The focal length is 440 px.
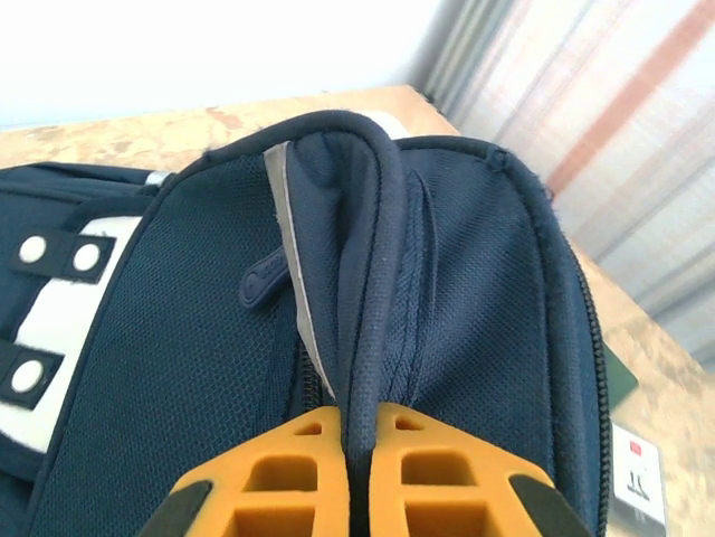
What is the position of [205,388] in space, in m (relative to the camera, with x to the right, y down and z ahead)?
(-0.041, 0.034, 0.120)

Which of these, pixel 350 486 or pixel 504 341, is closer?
pixel 350 486

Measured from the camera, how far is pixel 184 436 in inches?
4.62

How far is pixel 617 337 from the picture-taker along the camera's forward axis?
0.488 meters

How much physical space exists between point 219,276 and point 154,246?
0.030 meters

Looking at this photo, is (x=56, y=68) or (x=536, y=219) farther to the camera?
(x=56, y=68)

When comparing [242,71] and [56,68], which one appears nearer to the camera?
[56,68]

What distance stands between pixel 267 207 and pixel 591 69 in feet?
1.954

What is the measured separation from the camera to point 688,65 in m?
0.487

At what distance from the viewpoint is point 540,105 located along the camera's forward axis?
62.7 cm

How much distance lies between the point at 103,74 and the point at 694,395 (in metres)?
0.732

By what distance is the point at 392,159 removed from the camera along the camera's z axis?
3.61 inches

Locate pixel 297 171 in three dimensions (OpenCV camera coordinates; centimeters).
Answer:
(-1.4, -2.4, 11.0)

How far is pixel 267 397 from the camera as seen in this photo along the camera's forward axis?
0.373 feet

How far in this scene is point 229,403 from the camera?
0.383 feet

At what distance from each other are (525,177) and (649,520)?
1.268ft

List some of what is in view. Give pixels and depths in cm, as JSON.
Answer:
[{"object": "bag", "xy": [179, 370], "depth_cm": 12.5}]

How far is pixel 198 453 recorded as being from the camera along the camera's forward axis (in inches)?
4.53
